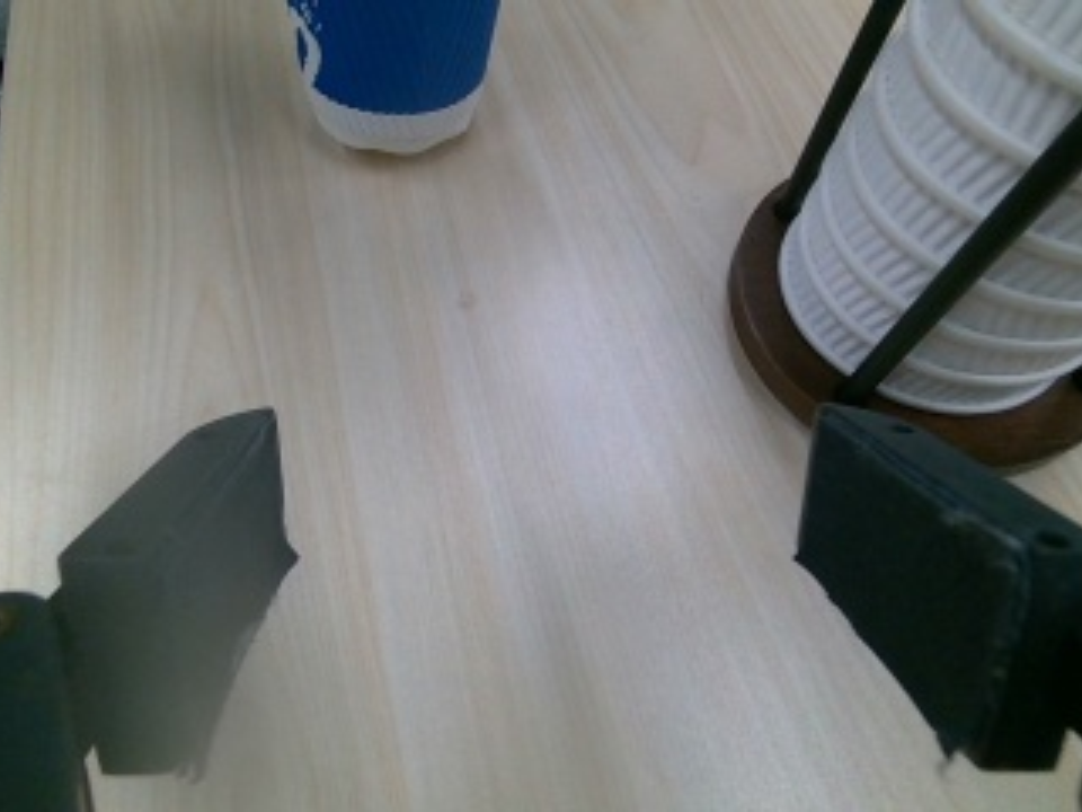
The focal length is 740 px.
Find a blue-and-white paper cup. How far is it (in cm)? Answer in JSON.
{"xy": [393, 55], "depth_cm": 21.2}
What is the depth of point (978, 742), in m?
0.070
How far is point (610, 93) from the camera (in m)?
0.264
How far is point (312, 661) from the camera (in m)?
0.179
